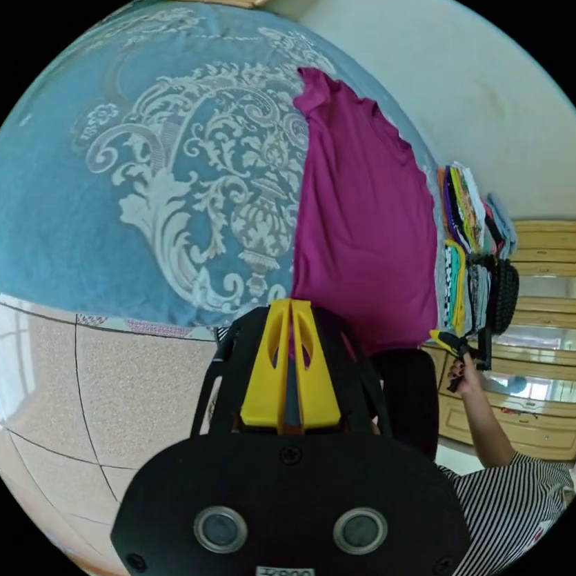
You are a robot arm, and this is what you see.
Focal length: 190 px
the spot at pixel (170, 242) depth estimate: 10.4 in.
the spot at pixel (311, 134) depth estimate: 17.5 in.
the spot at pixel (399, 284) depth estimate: 26.3 in.
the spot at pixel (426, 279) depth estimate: 32.9 in.
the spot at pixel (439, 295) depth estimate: 40.6 in.
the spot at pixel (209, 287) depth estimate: 11.7 in.
